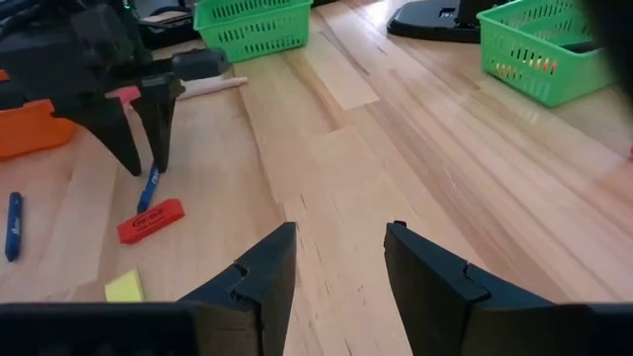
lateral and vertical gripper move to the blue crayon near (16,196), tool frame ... 29 cm left and 6 cm down
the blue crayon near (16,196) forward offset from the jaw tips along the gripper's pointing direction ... 18 cm
